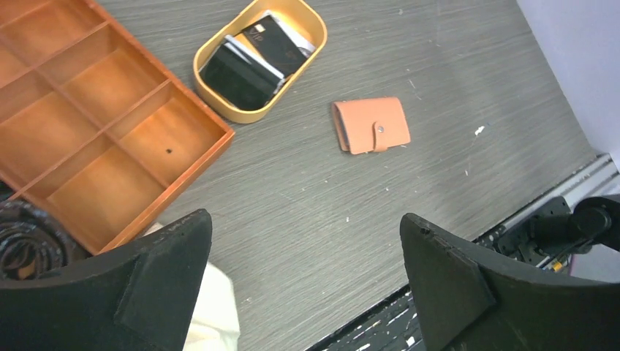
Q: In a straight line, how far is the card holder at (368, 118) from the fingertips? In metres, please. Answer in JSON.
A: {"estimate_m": 0.324}
